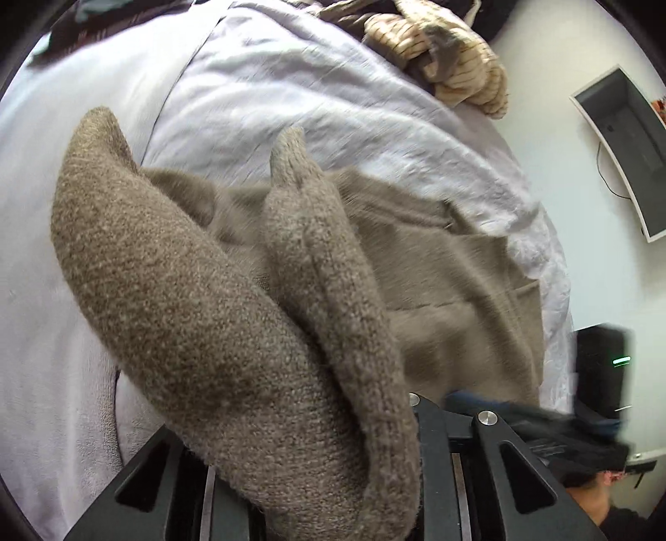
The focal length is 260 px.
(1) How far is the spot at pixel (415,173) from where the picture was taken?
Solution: 250 mm.
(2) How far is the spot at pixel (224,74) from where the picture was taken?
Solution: 213 mm.
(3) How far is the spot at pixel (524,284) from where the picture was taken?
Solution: 273 mm.
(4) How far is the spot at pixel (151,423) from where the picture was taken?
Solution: 106 mm.
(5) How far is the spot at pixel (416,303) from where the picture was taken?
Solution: 187 mm.
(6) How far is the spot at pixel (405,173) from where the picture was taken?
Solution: 244 mm.
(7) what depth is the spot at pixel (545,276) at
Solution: 321 mm.
